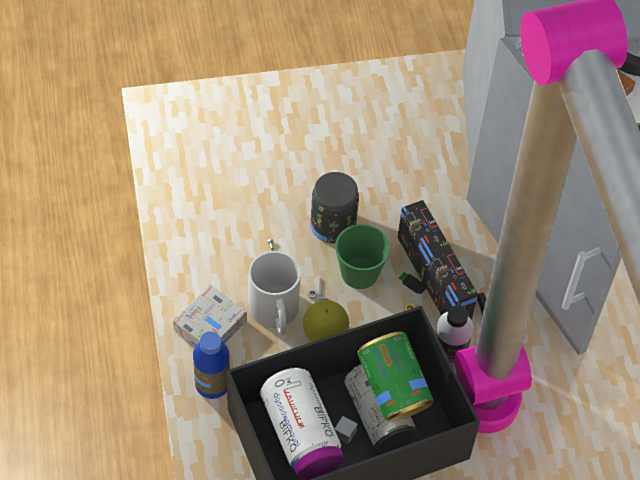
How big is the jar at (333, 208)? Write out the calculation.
Real size ≈ 11.4 cm
Edge pixels: (331, 242), (337, 172)
Size in the image = √((337 − 331)² + (242 − 172)²) = 70 px
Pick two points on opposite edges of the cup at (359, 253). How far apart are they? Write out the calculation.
Real size ≈ 9.5 cm
Edge pixels: (346, 282), (372, 226)
Size in the image = √((372 − 346)² + (282 − 226)²) = 62 px
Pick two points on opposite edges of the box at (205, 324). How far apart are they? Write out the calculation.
Real size ≈ 8.9 cm
Edge pixels: (189, 341), (230, 300)
Size in the image = √((230 − 189)² + (341 − 300)²) = 58 px
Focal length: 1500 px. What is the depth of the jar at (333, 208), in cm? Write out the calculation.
Depth = focal length × real size ÷ size in the image = 1500 × 11.4 ÷ 70 = 244.3 cm
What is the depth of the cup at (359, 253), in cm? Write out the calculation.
Depth = focal length × real size ÷ size in the image = 1500 × 9.5 ÷ 62 = 229.8 cm
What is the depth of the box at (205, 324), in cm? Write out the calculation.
Depth = focal length × real size ÷ size in the image = 1500 × 8.9 ÷ 58 = 230.2 cm
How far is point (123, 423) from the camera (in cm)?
307.5
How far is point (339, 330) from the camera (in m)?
2.225
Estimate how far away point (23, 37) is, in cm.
362.9
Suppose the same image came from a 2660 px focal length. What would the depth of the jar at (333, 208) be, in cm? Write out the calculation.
Depth = focal length × real size ÷ size in the image = 2660 × 11.4 ÷ 70 = 433.2 cm
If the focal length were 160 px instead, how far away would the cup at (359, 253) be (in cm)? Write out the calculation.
Depth = focal length × real size ÷ size in the image = 160 × 9.5 ÷ 62 = 24.5 cm
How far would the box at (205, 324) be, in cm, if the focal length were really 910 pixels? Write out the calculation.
Depth = focal length × real size ÷ size in the image = 910 × 8.9 ÷ 58 = 139.6 cm
